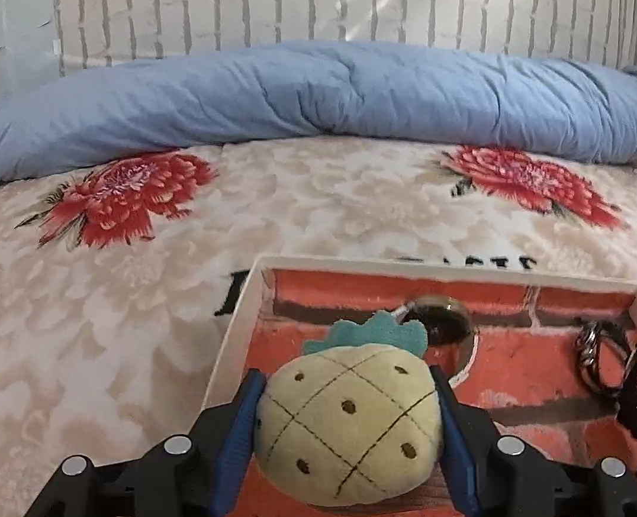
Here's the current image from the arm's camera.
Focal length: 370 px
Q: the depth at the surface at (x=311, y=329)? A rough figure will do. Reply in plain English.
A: The estimated depth of the surface at (x=311, y=329) from the camera is 239 millimeters.
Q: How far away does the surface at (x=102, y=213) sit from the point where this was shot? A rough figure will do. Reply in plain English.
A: Relative to the camera, the surface at (x=102, y=213) sits at a depth of 385 millimeters.
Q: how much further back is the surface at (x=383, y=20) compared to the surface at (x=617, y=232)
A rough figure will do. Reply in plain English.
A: Seen from the camera, the surface at (x=383, y=20) lies further off than the surface at (x=617, y=232) by about 466 millimeters.
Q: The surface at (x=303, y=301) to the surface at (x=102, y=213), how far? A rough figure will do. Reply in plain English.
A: The straight-line distance between the surface at (x=303, y=301) and the surface at (x=102, y=213) is 294 millimeters.
